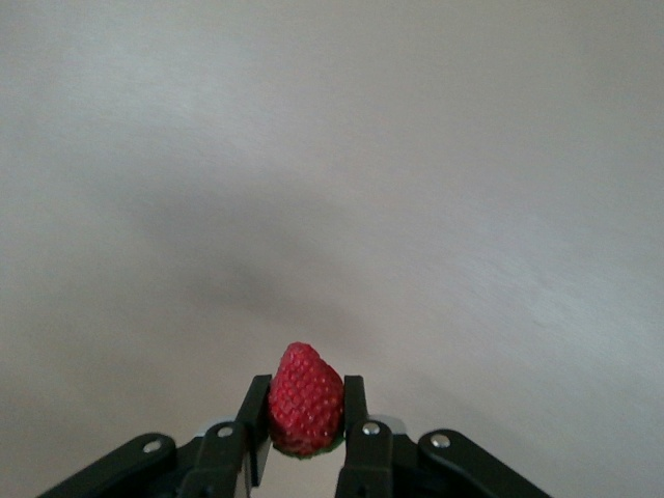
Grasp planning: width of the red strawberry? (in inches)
roughly 1 in

